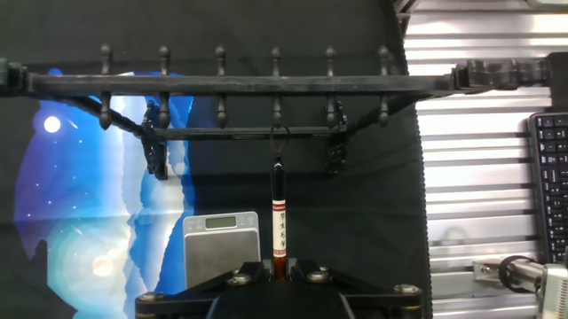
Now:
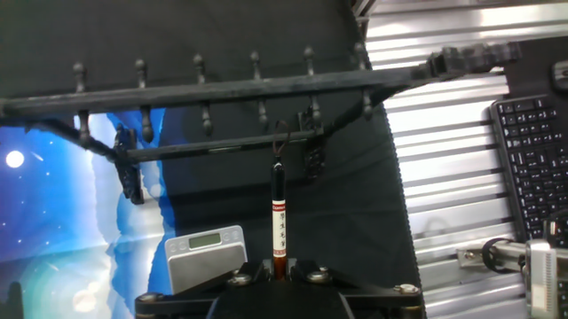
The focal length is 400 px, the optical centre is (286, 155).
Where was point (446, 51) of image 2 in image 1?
[472, 65]
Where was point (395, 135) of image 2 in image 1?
[424, 138]
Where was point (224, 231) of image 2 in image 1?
[240, 215]
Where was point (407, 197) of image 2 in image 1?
[429, 202]
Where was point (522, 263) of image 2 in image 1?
[537, 286]
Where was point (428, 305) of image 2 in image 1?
[436, 313]
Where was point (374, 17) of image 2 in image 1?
[417, 14]
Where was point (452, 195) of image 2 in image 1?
[476, 206]
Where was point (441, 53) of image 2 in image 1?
[466, 66]
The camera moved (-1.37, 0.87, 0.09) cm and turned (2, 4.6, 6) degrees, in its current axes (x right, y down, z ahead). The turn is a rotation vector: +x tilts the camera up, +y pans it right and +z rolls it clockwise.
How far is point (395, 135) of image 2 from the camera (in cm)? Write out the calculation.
In image 1: (424, 138)
Lens distortion: small
Corrected for the turn = (424, 138) rotated by (-2, -4.6, -6) degrees = (387, 140)
Parallax in x = 387 - 395 = -8 px, too small to triangulate
Depth by eye ~ 62.9 cm
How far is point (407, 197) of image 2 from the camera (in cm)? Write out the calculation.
In image 1: (429, 202)
Lens distortion: small
Corrected for the turn = (429, 202) rotated by (-2, -4.6, -6) degrees = (399, 202)
Parallax in x = 399 - 407 = -8 px, too small to triangulate
Depth by eye ~ 61.9 cm
